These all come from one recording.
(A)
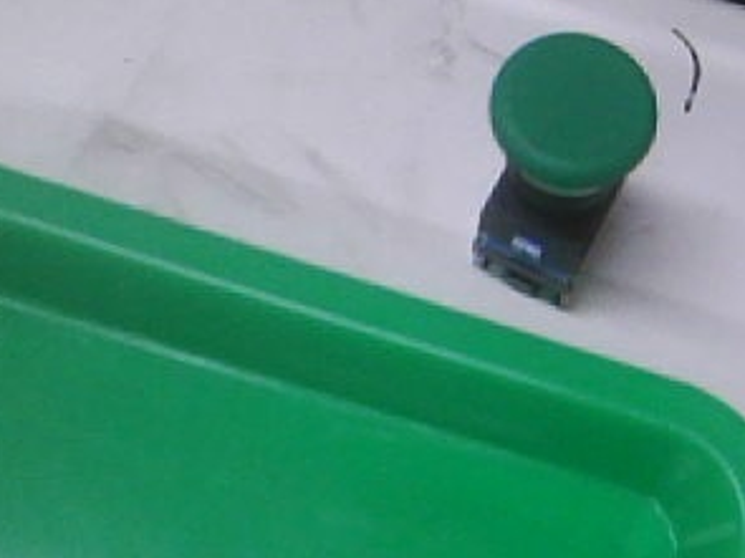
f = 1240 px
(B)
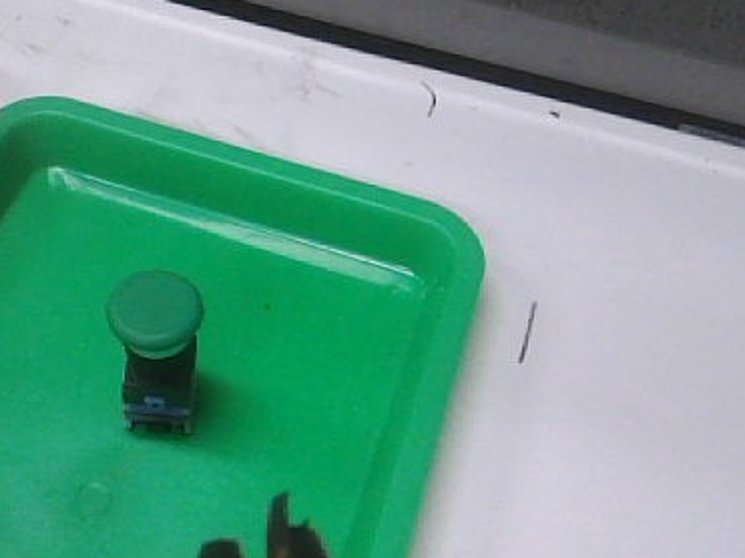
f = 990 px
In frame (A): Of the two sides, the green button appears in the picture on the right.
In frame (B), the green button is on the left.
